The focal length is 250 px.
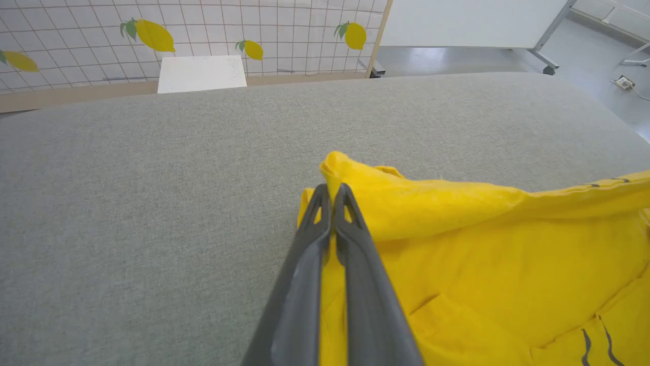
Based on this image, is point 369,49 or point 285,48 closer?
point 285,48

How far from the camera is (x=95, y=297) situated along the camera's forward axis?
164 mm

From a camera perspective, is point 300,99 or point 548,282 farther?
point 300,99

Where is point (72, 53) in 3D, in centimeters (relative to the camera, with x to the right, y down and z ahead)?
(-66.4, -32.0, 61.7)

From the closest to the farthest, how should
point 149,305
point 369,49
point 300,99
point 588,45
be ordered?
point 149,305 < point 300,99 < point 369,49 < point 588,45

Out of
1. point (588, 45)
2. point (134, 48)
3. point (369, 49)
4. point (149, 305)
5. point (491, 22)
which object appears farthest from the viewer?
point (588, 45)

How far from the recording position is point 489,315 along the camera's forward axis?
0.193m

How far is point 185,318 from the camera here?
164 millimetres

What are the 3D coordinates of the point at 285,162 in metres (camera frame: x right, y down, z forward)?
(-0.039, -0.012, 0.253)

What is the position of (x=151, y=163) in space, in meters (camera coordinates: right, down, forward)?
(-0.165, -0.010, 0.234)

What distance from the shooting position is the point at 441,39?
117.1cm

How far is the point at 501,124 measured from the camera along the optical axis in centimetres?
35.3

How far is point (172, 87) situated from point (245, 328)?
660 millimetres

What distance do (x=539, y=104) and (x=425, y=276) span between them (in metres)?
0.419

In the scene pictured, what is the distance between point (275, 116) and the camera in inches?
11.74

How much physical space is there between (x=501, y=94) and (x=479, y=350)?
420mm

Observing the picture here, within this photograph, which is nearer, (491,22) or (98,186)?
(98,186)

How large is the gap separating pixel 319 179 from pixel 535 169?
27.9cm

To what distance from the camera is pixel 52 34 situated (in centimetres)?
56.8

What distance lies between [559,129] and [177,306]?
21.38 inches

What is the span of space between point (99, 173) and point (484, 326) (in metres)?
0.352

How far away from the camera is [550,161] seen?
1.047 feet

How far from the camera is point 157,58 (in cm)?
69.8
